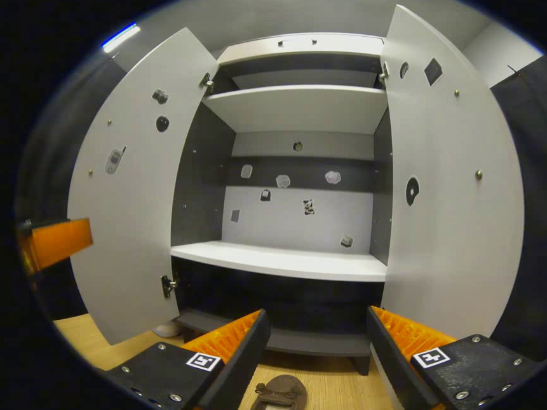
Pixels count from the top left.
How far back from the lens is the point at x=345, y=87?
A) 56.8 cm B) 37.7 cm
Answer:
B
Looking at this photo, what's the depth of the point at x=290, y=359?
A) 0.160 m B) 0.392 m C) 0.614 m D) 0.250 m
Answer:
B
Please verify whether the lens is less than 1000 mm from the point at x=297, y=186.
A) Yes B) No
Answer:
A
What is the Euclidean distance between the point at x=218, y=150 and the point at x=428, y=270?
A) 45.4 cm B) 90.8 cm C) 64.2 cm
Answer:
C
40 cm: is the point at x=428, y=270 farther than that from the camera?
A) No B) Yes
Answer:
A
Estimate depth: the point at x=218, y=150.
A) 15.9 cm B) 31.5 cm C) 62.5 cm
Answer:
C
